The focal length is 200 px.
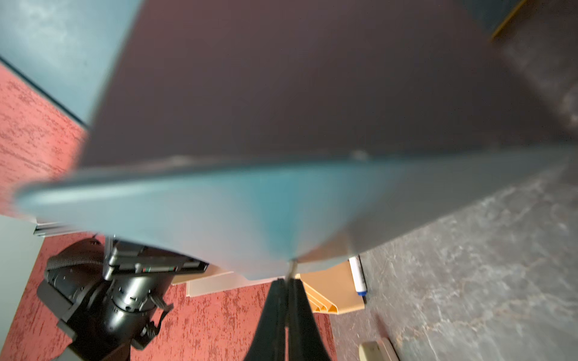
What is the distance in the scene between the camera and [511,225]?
0.356ft

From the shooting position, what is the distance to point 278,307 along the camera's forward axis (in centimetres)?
7.4

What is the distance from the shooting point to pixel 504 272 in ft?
0.376

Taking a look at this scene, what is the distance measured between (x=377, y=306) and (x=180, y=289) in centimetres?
62.8

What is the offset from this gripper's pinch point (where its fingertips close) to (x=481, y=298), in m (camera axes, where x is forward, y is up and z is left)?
(0.034, -0.022, -0.126)

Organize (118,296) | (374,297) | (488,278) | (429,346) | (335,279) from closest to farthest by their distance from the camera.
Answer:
(488,278) < (429,346) < (118,296) < (374,297) < (335,279)

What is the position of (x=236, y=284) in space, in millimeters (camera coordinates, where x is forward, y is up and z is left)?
(388, -192, 93)

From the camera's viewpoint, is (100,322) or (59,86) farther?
(100,322)

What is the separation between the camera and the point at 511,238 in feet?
0.360

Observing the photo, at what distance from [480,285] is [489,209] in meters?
0.049

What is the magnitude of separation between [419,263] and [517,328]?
0.238 feet

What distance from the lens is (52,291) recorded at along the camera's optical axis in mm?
239

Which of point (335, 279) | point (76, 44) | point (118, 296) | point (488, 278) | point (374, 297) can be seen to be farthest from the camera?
point (335, 279)

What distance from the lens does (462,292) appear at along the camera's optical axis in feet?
0.470

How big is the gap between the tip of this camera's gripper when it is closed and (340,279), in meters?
0.262

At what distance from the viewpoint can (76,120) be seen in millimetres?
110

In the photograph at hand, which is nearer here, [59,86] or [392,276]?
[59,86]

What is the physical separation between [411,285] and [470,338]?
5.9cm

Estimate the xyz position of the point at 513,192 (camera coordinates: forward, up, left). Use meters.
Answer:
(0.106, -0.007, -0.121)

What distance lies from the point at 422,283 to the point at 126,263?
0.895ft

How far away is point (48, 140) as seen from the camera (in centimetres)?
39.2

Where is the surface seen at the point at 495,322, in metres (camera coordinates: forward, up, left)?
(0.123, -0.083, -0.129)

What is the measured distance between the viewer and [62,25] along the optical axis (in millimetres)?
73

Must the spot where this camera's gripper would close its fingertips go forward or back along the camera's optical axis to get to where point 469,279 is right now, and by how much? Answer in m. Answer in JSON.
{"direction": "forward", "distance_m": 0.041}

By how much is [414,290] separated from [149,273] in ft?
0.866

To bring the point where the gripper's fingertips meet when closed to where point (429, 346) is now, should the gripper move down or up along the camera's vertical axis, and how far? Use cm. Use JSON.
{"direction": "down", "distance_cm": 9.3}

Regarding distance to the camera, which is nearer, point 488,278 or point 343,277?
point 488,278
